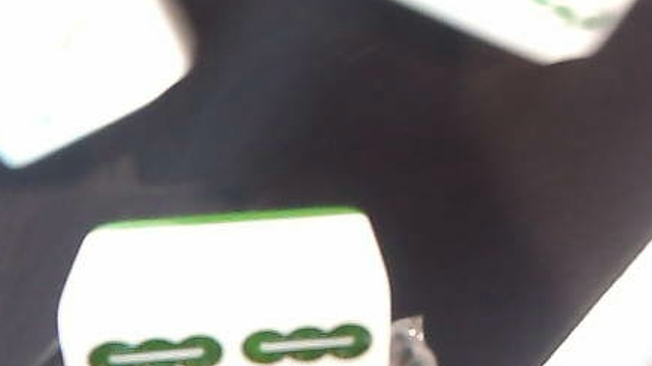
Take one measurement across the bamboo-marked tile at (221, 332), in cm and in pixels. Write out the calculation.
Physical size: about 4.6 cm
Opposite edges: (60, 339), (392, 326)
Size in pixels = sqrt((392 - 60)^2 + (339 - 326)^2) = 332 px
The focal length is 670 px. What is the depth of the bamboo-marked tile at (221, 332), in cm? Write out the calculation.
Distance from the camera = focal length * physical size / size in pixels = 670 * 4.6 / 332 = 9.3 cm
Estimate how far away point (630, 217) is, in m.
0.181
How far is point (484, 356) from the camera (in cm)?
19.4
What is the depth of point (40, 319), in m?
0.171
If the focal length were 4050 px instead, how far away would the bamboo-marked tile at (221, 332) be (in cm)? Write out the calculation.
Distance from the camera = focal length * physical size / size in pixels = 4050 * 4.6 / 332 = 56.1 cm
